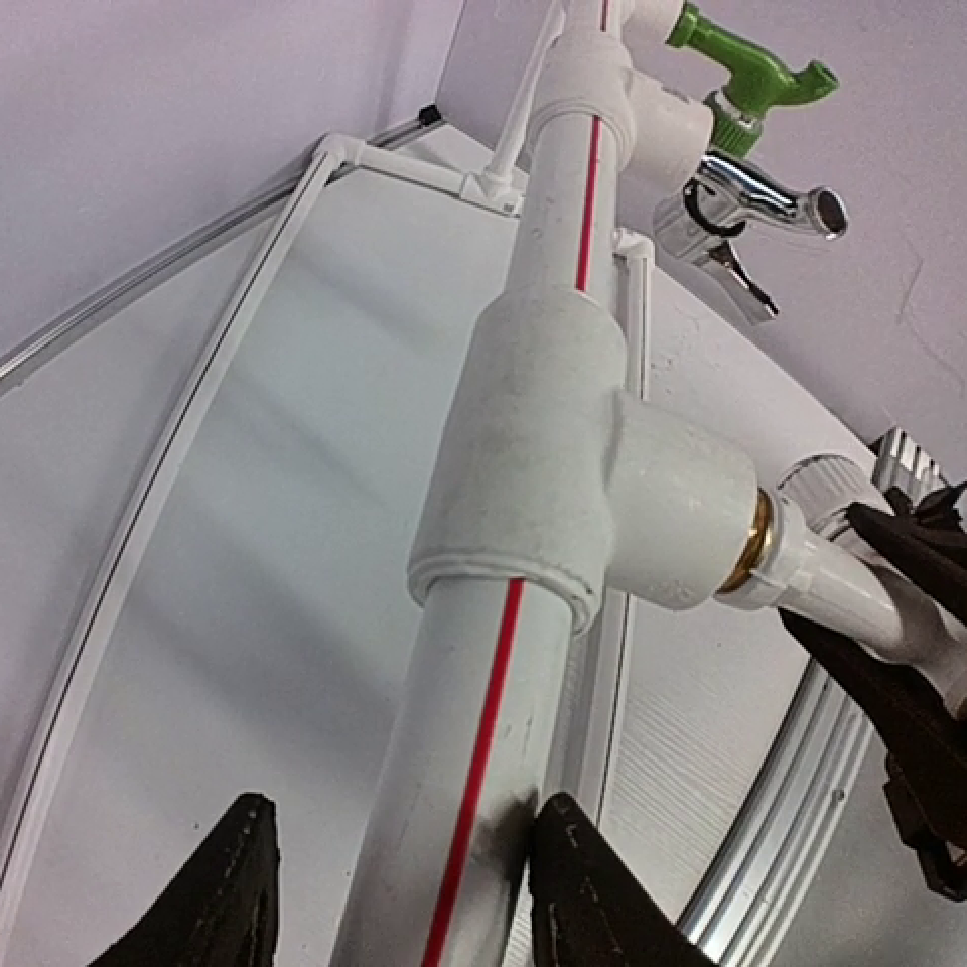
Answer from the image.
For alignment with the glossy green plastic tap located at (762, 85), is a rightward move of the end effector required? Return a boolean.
True
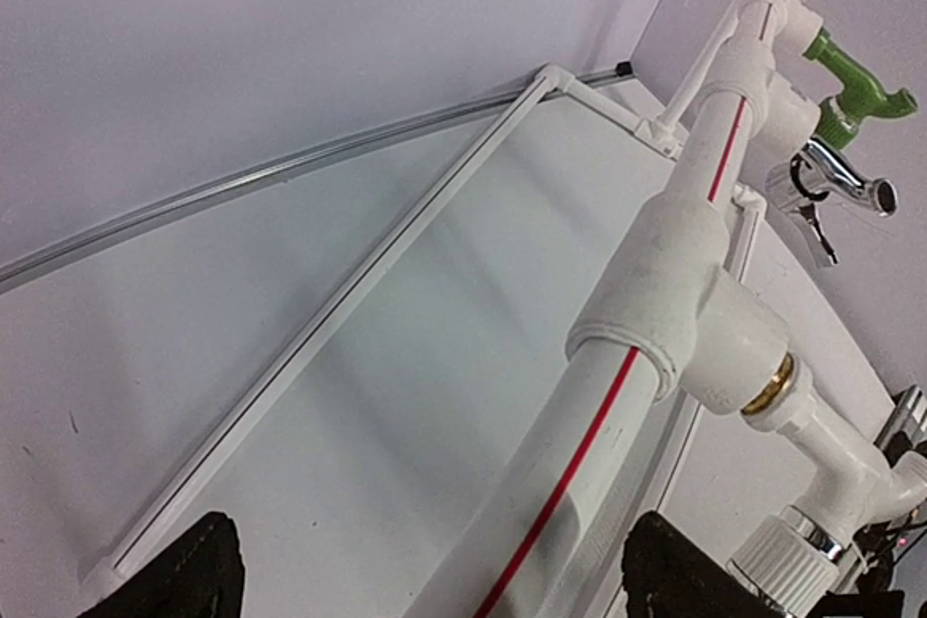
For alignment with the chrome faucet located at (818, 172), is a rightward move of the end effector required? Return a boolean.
True
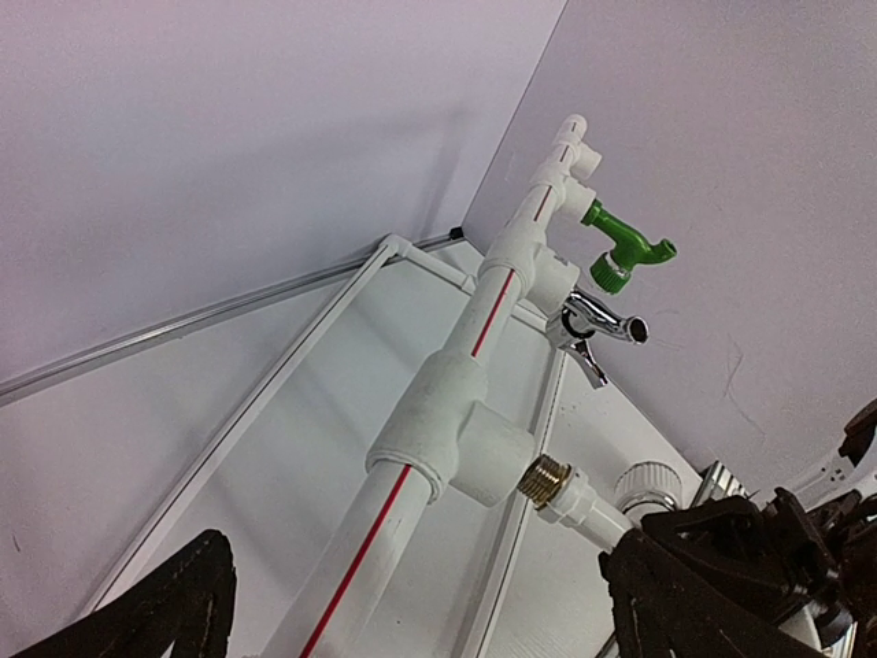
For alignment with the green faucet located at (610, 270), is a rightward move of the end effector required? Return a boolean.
True
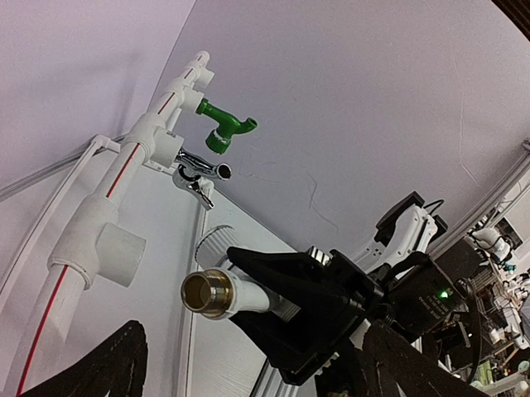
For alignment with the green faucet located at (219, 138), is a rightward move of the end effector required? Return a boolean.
False
